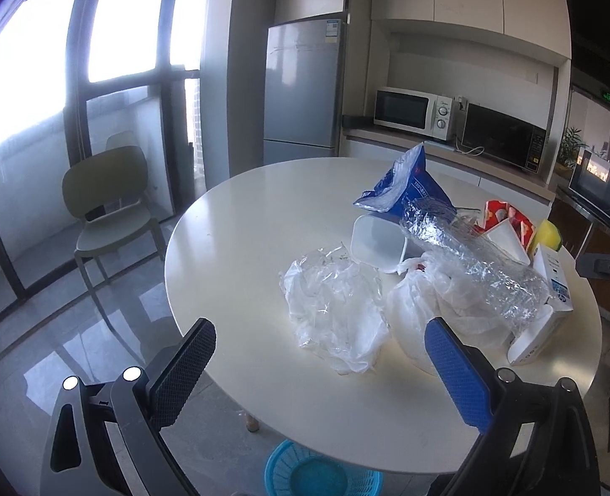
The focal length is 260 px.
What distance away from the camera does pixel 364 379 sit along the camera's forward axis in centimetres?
16.9

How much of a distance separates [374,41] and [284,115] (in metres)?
0.753

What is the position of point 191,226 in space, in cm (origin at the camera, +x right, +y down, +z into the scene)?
(-17.0, -3.2, 35.9)

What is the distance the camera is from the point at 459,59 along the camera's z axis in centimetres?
108.2

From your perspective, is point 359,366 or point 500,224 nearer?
point 359,366

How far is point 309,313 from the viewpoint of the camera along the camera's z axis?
0.620 ft

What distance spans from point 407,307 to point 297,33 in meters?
1.540

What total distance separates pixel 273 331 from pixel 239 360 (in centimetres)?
4.0

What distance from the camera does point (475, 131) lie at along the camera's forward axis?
0.973m

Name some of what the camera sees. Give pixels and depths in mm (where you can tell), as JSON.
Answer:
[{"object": "crushed bottle", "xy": [472, 258], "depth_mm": 181}, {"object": "blue basket", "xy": [323, 483]}, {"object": "round tabletop", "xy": [241, 241], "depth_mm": 328}]

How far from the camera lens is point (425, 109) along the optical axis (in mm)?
1102

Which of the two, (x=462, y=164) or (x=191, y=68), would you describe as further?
(x=191, y=68)

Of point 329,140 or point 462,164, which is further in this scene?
point 329,140

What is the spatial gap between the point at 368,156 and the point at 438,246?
4.018 ft

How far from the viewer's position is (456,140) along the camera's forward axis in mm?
1116

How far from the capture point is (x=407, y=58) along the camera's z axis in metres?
1.298

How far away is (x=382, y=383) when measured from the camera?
166mm

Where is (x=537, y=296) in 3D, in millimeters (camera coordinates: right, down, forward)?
(180, 38, 137)
